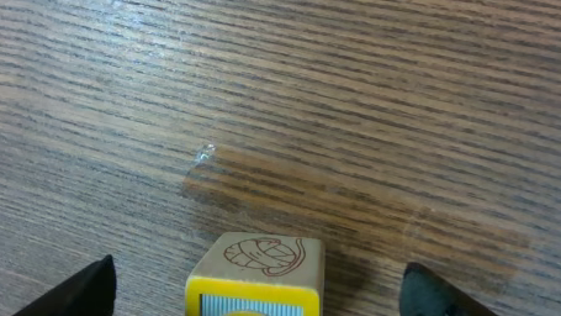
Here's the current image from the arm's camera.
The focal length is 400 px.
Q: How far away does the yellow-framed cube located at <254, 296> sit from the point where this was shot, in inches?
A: 3.3 in
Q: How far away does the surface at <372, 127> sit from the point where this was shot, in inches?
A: 4.2 in
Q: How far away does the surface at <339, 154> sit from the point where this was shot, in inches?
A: 4.3 in
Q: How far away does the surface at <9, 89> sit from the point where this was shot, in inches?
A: 4.7 in
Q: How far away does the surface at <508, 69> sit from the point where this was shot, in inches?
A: 3.9 in
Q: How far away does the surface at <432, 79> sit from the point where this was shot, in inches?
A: 4.0 in
